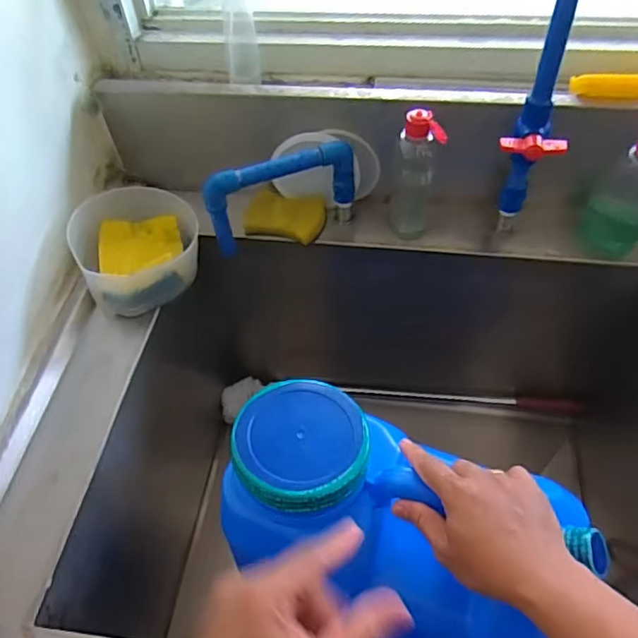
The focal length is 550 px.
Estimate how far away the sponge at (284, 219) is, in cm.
71.3
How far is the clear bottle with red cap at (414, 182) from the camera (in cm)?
64.8
